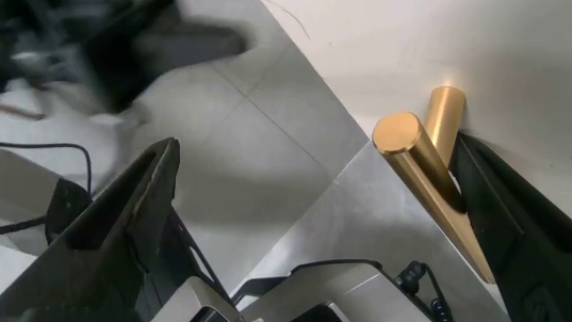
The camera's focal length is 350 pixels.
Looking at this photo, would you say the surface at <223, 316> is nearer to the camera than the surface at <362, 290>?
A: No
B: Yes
B

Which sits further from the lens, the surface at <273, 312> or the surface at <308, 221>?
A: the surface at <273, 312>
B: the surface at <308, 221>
B

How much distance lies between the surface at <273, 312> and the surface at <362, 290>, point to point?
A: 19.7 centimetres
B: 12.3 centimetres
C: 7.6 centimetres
A

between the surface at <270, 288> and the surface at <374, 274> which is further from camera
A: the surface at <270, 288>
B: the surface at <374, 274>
A

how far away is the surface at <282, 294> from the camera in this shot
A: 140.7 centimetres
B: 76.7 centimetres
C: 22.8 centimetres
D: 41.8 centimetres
B

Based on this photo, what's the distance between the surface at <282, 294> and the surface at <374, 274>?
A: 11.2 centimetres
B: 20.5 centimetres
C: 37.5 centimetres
B

